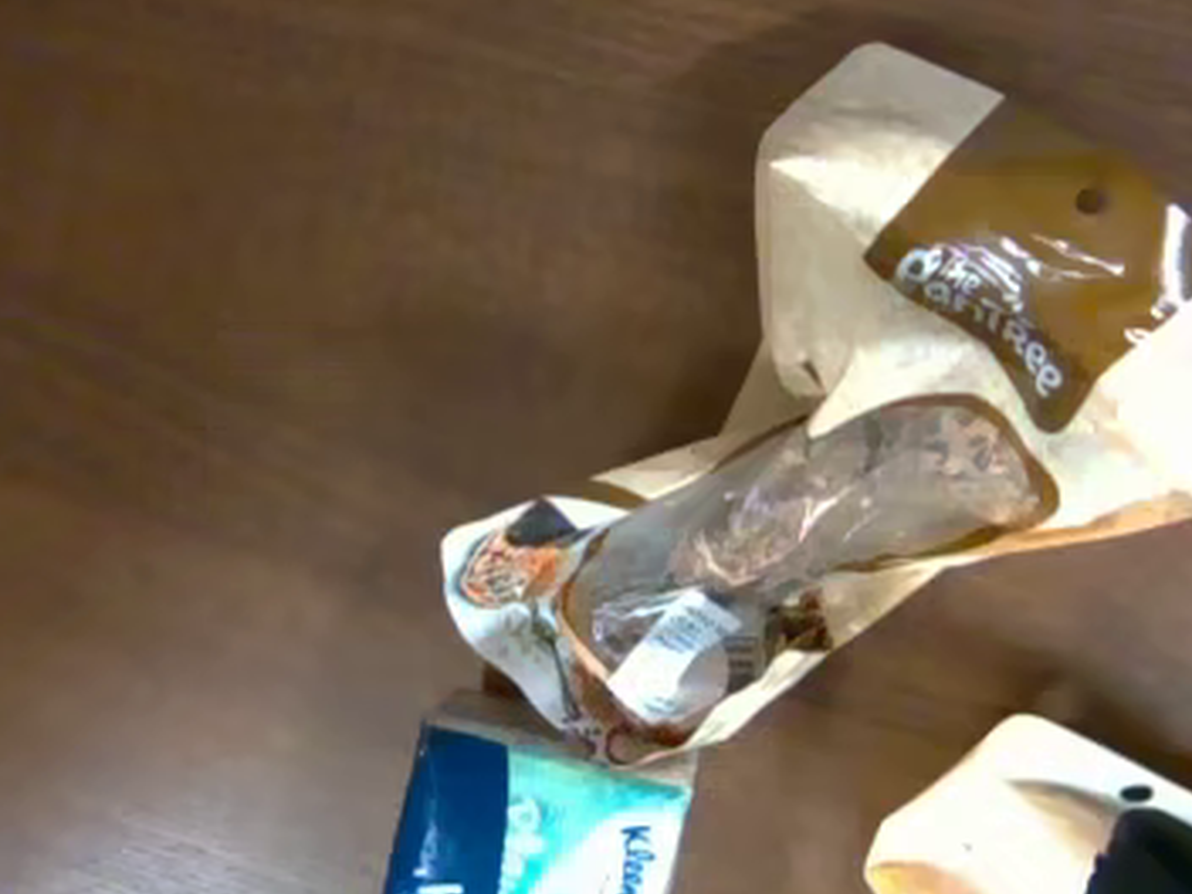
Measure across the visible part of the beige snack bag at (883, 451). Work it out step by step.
Physical size ≈ 19.9 cm
Edges: (591, 744), (1151, 184)
Size in pixels = √((1151 - 591)² + (744 - 184)²) = 792 px
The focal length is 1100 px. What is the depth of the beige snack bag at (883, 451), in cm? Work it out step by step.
Depth = focal length · physical size / size in pixels = 1100 · 19.9 / 792 = 27.6 cm
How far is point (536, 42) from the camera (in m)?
0.338
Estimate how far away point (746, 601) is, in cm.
28.9
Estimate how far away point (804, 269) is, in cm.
28.1
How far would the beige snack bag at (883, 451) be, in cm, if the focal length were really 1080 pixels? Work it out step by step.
Depth = focal length · physical size / size in pixels = 1080 · 19.9 / 792 = 27.1 cm
